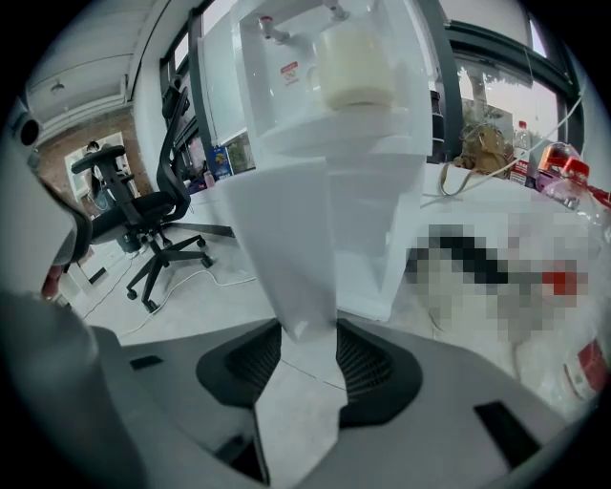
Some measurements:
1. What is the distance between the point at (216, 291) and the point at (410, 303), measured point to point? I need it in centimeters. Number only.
76.3
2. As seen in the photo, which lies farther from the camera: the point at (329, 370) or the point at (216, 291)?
point at (216, 291)
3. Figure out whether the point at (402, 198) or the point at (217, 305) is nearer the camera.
point at (402, 198)
